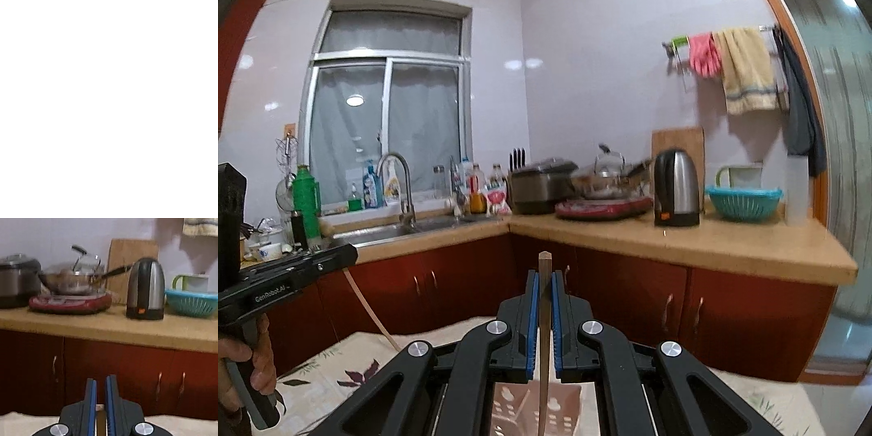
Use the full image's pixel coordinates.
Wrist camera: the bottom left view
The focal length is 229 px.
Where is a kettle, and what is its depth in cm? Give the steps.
Pixel: (145, 289)
Edge pixels: (127, 287), (164, 289)
Size in the image = √((164 - 127)² + (289 - 287)²) = 37 px
Real size ≈ 13.8 cm
Distance = focal length × real size / size in the image = 229 × 13.8 / 37 = 85.4 cm
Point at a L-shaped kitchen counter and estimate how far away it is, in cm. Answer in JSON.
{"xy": [136, 330], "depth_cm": 69.5}
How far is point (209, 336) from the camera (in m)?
0.65
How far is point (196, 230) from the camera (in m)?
0.98
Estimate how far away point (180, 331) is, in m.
0.70
